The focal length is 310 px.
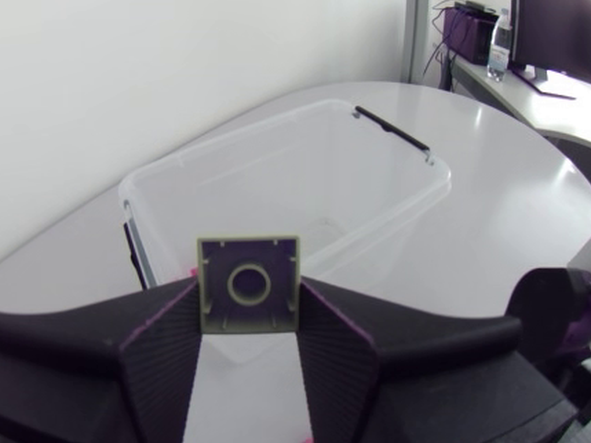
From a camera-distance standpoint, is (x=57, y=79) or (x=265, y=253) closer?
(x=265, y=253)

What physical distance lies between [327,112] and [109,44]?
385mm

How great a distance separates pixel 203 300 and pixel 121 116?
0.539 meters

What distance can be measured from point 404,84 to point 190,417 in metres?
0.940

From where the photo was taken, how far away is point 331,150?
40.3cm

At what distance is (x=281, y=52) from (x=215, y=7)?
0.236 metres

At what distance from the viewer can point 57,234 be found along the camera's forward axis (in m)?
0.450

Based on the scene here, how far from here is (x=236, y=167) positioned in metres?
0.338

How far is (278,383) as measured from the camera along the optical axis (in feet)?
1.016

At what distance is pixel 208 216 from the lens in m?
0.349

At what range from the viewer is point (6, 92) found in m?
0.293

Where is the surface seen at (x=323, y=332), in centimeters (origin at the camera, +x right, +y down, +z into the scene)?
(0.7, 2.7, 7.3)

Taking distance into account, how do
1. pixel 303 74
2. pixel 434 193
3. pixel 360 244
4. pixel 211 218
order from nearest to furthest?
1. pixel 360 244
2. pixel 434 193
3. pixel 211 218
4. pixel 303 74

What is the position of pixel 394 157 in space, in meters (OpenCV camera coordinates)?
(0.111, -0.069, 0.330)

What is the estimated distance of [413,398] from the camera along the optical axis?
0.128ft

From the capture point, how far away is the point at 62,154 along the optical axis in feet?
1.409

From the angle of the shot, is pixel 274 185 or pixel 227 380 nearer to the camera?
pixel 227 380

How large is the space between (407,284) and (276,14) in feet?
2.130

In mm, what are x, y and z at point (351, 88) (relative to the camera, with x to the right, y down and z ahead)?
(166, -363, 803)

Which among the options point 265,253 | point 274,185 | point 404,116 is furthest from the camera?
point 404,116

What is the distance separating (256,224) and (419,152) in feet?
0.722

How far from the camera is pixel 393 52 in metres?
1.167

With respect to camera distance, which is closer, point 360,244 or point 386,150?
point 360,244
